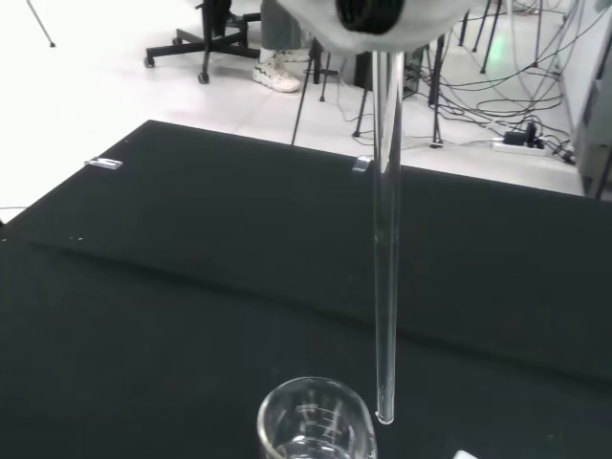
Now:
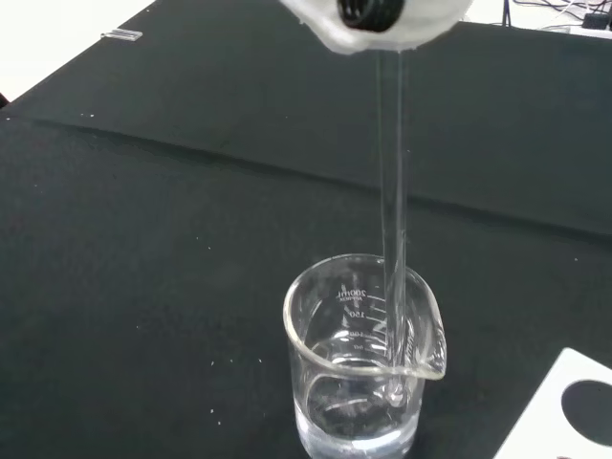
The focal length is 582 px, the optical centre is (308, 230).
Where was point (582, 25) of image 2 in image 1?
[503, 141]
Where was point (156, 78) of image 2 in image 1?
[136, 205]
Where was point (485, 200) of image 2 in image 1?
[411, 321]
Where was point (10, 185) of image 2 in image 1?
[8, 303]
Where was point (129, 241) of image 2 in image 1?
[116, 355]
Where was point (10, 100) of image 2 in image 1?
[5, 222]
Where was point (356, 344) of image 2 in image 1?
[310, 447]
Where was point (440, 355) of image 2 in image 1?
[372, 456]
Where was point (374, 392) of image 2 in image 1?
out of view
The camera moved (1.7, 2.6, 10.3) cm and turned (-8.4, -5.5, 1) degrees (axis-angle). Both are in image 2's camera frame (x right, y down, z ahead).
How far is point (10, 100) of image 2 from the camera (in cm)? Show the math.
Match in image 1: (5, 222)
Lens distortion: small
Corrected for the turn = (5, 222) rotated by (8.4, 5.5, -1) degrees = (69, 143)
Parallax in x = 69 - 10 = 59 px
Pixels from centre = 69 - 308 = -239 px
Depth = (focal length * move right - pixels from centre * move ahead) / parallax = (582 * 1.7 - (-239) * 10.3) / 59 = (989.4 - (-2461.7)) / 59 = 3451.1 / 59 = 58.5 cm
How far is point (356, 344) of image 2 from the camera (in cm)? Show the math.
Match in image 1: (310, 447)
Lens distortion: small
Corrected for the turn = (310, 447) rotated by (8.4, 5.5, -1) degrees = (368, 354)
Parallax in x = 368 - 356 = 12 px
Pixels from centre = 368 - 308 = 60 px
Depth = (focal length * move right - pixels from centre * move ahead) / parallax = (582 * 1.7 - 60 * 10.3) / 12 = (989.4 - 618) / 12 = 371.4 / 12 = 30.9 cm
